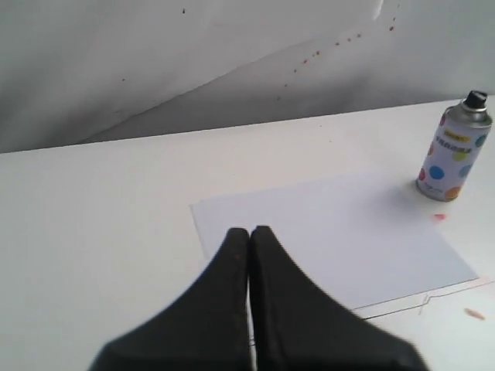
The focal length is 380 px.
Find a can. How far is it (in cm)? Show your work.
Location: (465, 125)
Edge pixels: (431, 198), (480, 91)
Span in pixels = √((480 − 431)² + (198 − 91)²) = 118 px
True span ≈ 16.4 cm
Distance from the camera = focal length × true span ÷ span in pixels = 380 × 16.4 ÷ 118 = 52.8 cm
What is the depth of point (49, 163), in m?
0.609
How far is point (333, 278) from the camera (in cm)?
46.4
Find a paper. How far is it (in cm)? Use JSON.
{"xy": [360, 239], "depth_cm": 51.3}
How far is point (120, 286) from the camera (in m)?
0.446
